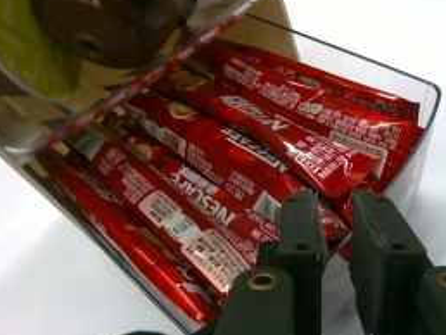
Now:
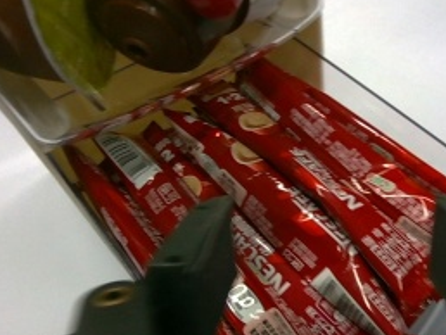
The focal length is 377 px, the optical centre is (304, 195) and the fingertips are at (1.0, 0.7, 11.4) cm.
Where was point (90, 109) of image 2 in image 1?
[60, 117]
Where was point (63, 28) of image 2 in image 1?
[9, 35]
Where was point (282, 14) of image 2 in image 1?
out of view
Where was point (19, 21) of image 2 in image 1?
out of view
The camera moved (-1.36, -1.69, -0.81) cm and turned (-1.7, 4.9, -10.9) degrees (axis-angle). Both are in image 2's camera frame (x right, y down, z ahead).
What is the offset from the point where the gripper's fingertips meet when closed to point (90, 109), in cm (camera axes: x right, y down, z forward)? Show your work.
Same point in image 1: (60, 117)
Lens distortion: small
With the camera's turn undone = (60, 117) rotated by (1.7, -4.9, 10.9) degrees = (31, 49)
Disparity in y = 49 − 109 = -60 px
Pixels from centre = 49 − 195 = -146 px
Depth = (focal length × move down − pixels from centre × move ahead) ÷ disparity = (377 × (-1.69) − (-146) × (-0.81)) ÷ (-60) = (-637.13 − 118.26) ÷ (-60) = -755.39 ÷ (-60) = 12.6 cm
Right of the camera = (x − centre x) × depth ÷ focal length = (90 − 304) × 12.6 ÷ 377 = -7.2 cm
Down from the camera = (y − centre y) × depth ÷ focal length = (109 − 195) × 12.6 ÷ 377 = -2.9 cm
From the fingertips = (right, down, depth) − fingertips = (-7.2, -2.9, 12.6) − (1.0, 0.7, 11.4) = (-8.2, -3.6, 1.2) cm
If I closed now, would that point be between the fingertips? no
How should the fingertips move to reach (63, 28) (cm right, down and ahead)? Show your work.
Same point in image 1: (9, 35)
Lens distortion: small
With the camera's turn undone = (9, 35) rotated by (1.7, -4.9, 10.9) degrees = (-11, -52)
Disparity in y = -52 − 28 = -80 px
Pixels from centre = -52 − 195 = -247 px
Depth = (focal length × move down − pixels from centre × move ahead) ÷ disparity = (377 × (-1.69) − (-247) × (-0.81)) ÷ (-80) = (-637.13 − 200.07) ÷ (-80) = -837.2 ÷ (-80) = 10.5 cm
Right of the camera = (x − centre x) × depth ÷ focal length = (63 − 304) × 10.5 ÷ 377 = -6.7 cm
Down from the camera = (y − centre y) × depth ÷ focal length = (28 − 195) × 10.5 ÷ 377 = -4.7 cm
From the fingertips = (right, down, depth) − fingertips = (-6.7, -4.7, 10.5) − (1.0, 0.7, 11.4) = (-7.7, -5.4, -0.9) cm
If I closed now, would that point be between the fingertips? no
